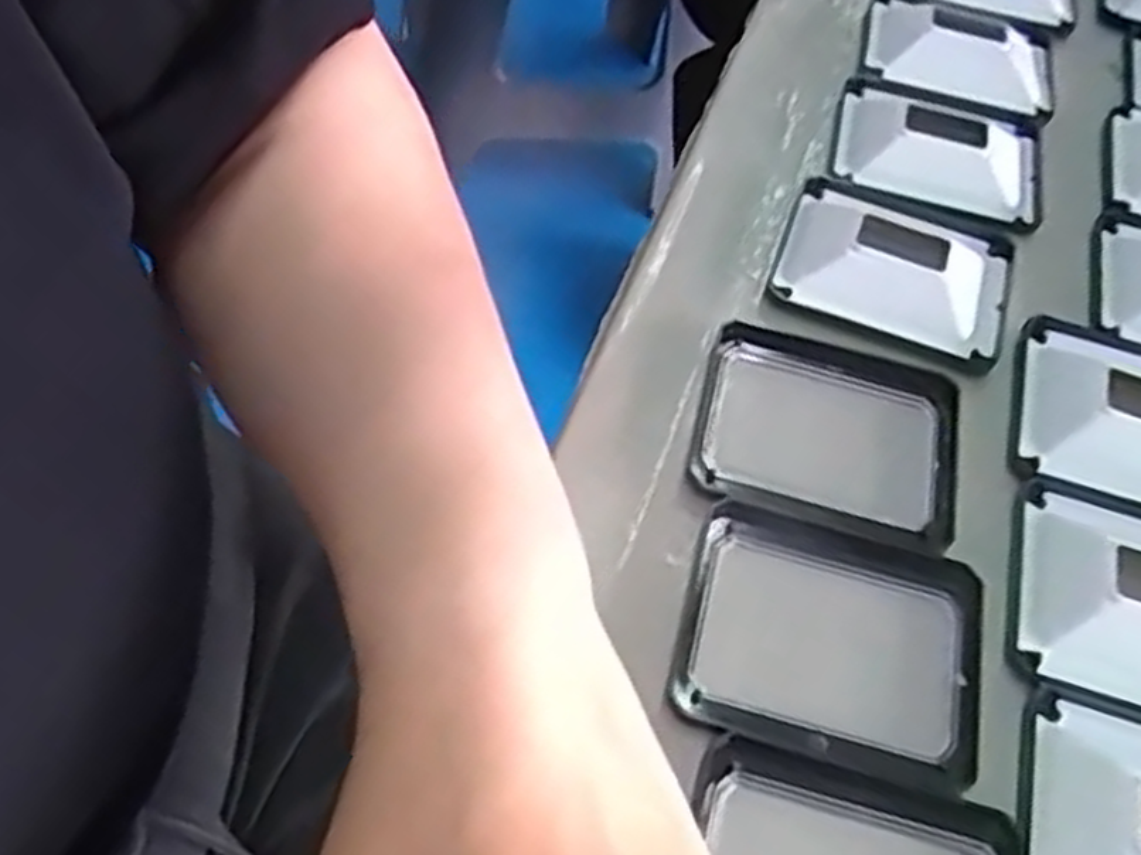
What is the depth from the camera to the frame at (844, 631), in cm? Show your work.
Edge pixels: (686, 609), (977, 688)
Actual span parallel to the image plane: about 8.3 cm
Span in pixels = sqrt((977 - 686)^2 + (688 - 609)^2) = 302 px
Focal length: about 1070 px
Depth = focal length * actual span / span in pixels = 1070 * 8.3 / 302 = 29.4 cm
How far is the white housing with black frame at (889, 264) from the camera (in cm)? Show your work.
Edge pixels: (784, 237), (1003, 310)
Actual span parallel to the image plane: about 8.2 cm
Span in pixels = sqrt((1003 - 784)^2 + (310 - 237)^2) = 231 px
Depth = focal length * actual span / span in pixels = 1070 * 8.2 / 231 = 38.0 cm
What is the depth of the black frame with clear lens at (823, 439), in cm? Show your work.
Edge pixels: (701, 402), (954, 470)
Actual span parallel to the image plane: about 8.3 cm
Span in pixels = sqrt((954 - 701)^2 + (470 - 402)^2) = 262 px
Depth = focal length * actual span / span in pixels = 1070 * 8.3 / 262 = 33.9 cm
